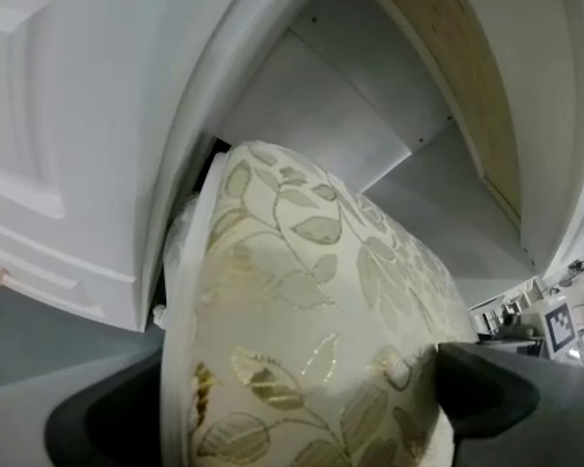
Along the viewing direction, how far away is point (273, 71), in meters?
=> 0.495
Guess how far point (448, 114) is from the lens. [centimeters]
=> 54.6
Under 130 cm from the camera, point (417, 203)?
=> yep
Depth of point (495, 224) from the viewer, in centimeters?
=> 37.6
